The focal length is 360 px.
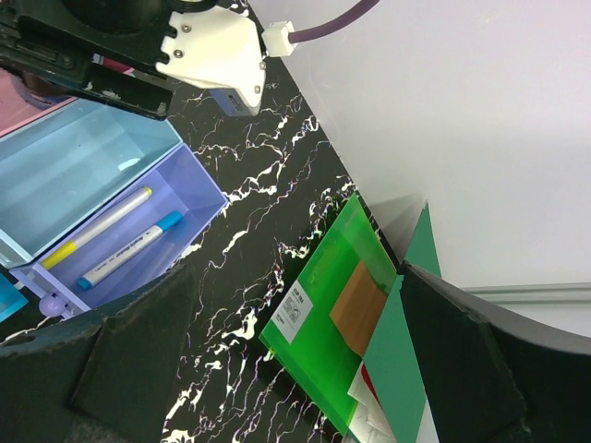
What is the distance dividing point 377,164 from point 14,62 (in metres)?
0.529

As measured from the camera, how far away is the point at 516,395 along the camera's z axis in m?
0.070

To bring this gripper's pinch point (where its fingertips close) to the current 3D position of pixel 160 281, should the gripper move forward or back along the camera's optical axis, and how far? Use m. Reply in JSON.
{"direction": "back", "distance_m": 0.027}

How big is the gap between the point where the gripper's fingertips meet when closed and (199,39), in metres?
0.177

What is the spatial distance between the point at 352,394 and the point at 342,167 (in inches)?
15.19

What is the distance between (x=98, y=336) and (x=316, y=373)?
19.07 inches

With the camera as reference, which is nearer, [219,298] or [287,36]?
[287,36]

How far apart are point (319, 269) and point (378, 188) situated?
216 millimetres

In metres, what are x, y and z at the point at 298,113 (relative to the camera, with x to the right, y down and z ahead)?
(-0.001, -0.187, 0.601)

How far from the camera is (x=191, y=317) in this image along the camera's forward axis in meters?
0.405

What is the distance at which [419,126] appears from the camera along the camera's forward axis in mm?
556

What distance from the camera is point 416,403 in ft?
1.872

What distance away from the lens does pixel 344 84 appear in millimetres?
568

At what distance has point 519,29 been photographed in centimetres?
41.8

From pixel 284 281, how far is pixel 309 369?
0.131 m

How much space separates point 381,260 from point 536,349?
0.649 meters

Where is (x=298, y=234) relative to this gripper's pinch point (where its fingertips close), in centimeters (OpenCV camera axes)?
(0.1, -0.5, 40.6)

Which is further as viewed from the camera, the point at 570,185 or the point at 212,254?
the point at 570,185

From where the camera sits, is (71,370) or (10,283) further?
(10,283)

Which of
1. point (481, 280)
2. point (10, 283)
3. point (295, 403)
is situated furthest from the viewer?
point (481, 280)

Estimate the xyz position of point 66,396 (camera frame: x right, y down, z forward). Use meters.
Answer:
(-0.045, 0.033, 0.069)

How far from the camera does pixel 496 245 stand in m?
0.632

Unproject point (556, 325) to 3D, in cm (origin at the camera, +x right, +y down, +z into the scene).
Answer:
(43.4, 16.8, 60.3)

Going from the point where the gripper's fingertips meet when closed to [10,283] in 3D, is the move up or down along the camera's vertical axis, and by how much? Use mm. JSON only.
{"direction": "down", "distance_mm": 27}

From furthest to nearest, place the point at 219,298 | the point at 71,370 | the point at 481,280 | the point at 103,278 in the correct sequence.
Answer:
the point at 481,280 → the point at 219,298 → the point at 103,278 → the point at 71,370

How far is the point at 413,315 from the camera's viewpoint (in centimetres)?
13.3

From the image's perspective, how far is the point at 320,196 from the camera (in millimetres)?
611
